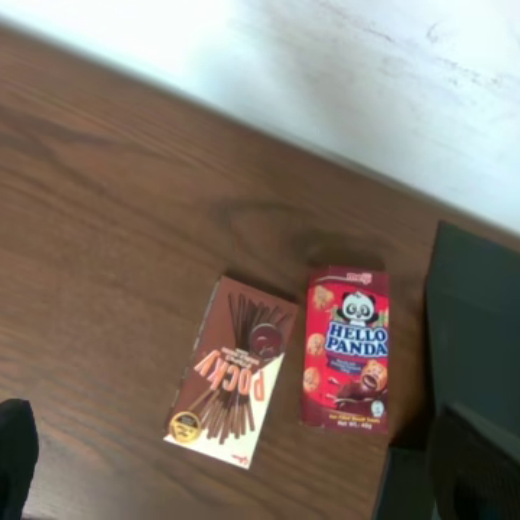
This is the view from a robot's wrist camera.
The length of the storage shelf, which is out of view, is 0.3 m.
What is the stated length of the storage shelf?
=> 0.3 m
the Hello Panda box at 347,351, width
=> 2.9 in
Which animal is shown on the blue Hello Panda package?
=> The Hello Panda package is mainly red rather than blue, and it shows a panda.
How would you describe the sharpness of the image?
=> The image is somewhat soft and low in resolution, although the large lettering remains legible.
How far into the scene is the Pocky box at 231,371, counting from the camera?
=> 16.0 in
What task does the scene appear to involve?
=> The gripper appears to be positioned to pick up or move snack boxes on a wooden surface.
